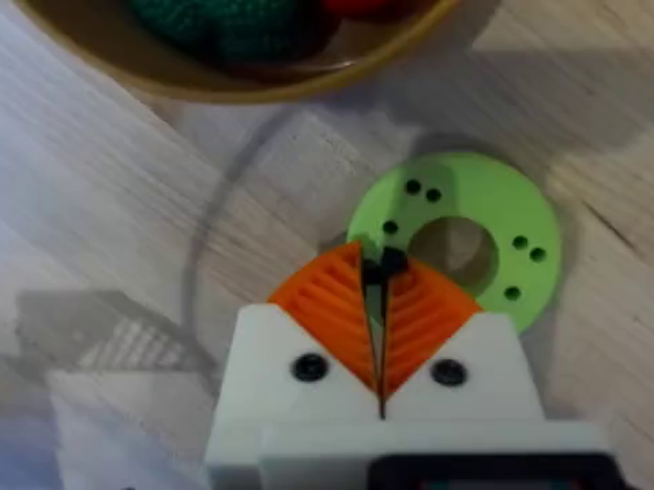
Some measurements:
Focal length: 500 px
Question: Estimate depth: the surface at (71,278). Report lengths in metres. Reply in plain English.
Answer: The z-distance from the camera to the surface at (71,278) is 0.255 meters.

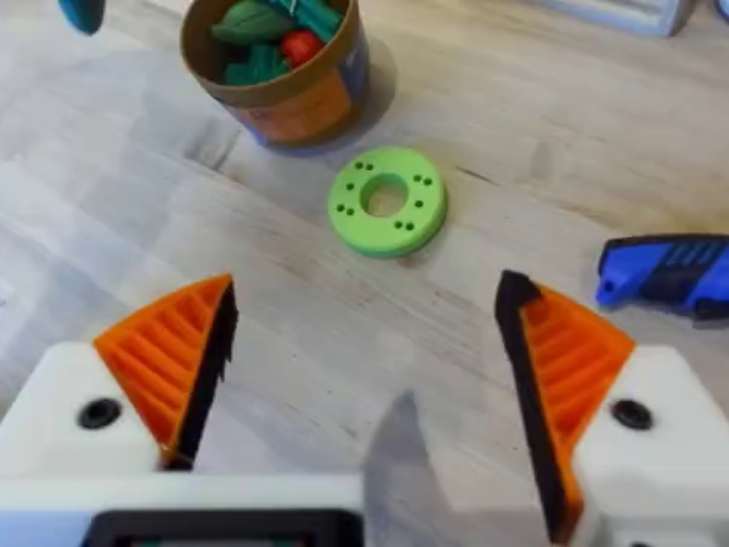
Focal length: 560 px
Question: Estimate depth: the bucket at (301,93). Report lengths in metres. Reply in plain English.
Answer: The z-distance from the camera to the bucket at (301,93) is 0.397 meters.

